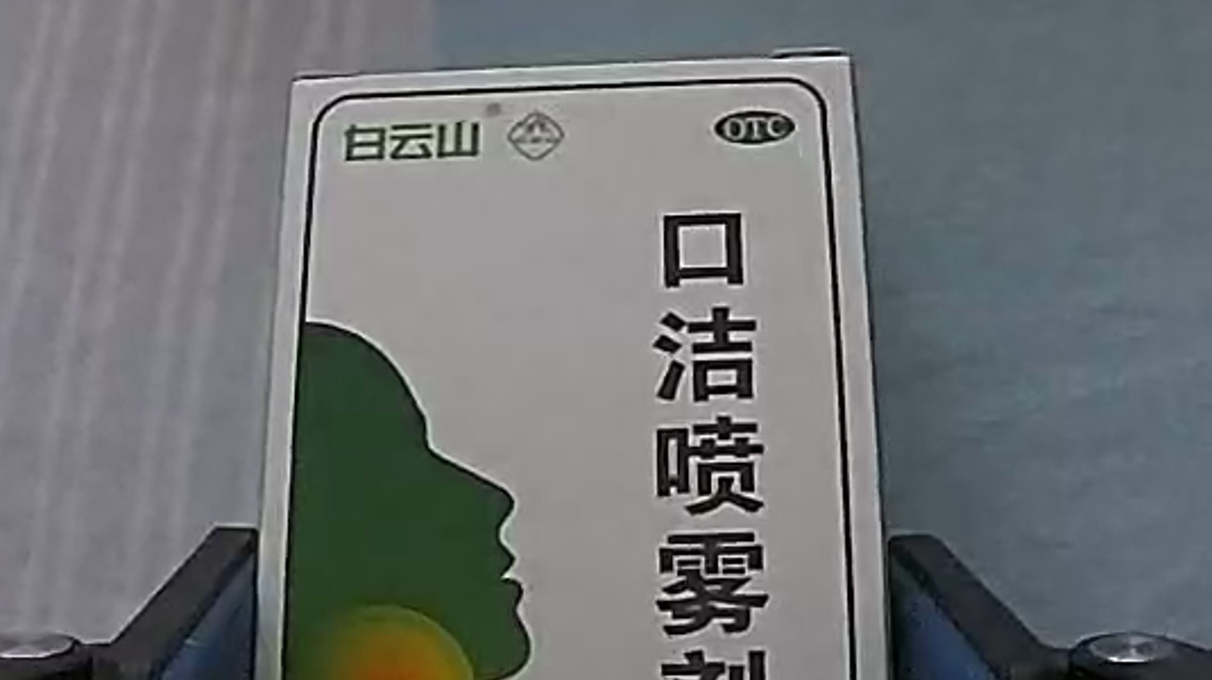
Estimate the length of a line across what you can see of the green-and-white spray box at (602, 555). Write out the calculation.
Real size ≈ 4.8 cm
Opposite edges: (260, 568), (880, 545)
Apparent size = sqrt((880 - 260)^2 + (568 - 545)^2) = 620 px
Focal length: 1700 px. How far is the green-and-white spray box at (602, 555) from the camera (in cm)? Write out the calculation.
Depth = focal length * real size / apparent size = 1700 * 4.8 / 620 = 13.2 cm
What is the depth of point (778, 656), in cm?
12.2
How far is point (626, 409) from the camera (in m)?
0.13
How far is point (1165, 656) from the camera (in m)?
0.10
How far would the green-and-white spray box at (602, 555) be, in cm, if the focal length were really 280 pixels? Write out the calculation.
Depth = focal length * real size / apparent size = 280 * 4.8 / 620 = 2.2 cm
